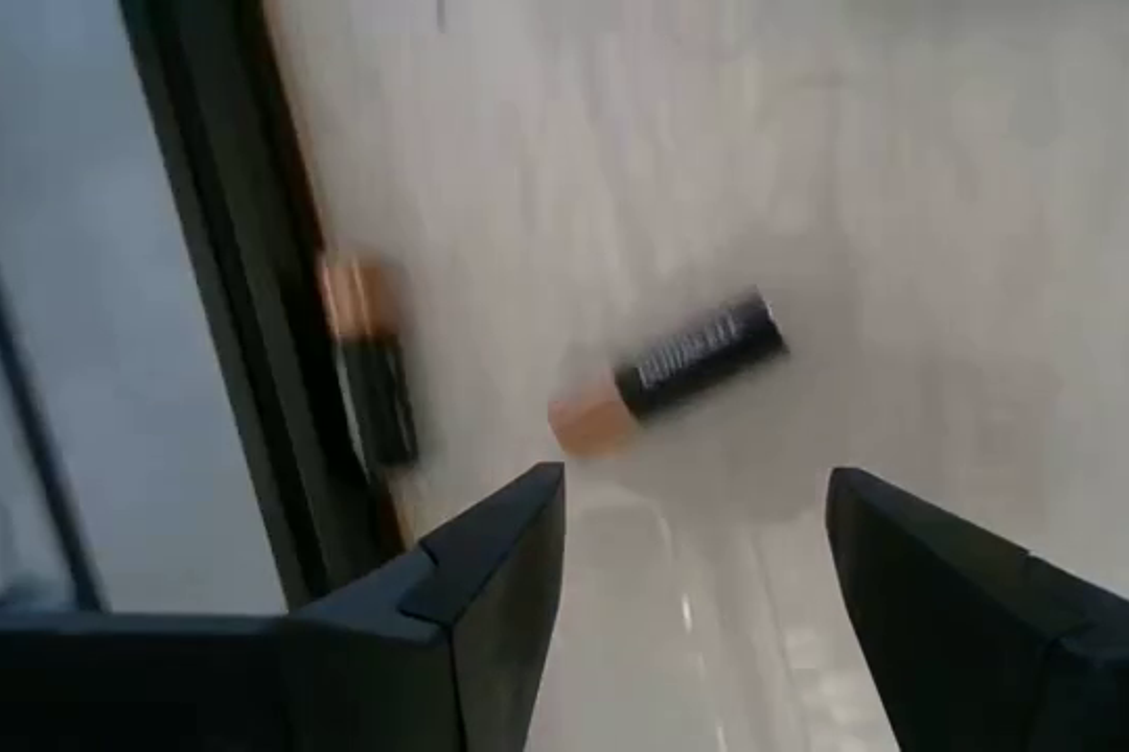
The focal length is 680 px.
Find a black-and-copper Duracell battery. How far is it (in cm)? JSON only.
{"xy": [728, 341], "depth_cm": 13.1}
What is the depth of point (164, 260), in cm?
16.6
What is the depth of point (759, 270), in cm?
13.7
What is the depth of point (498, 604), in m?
0.07
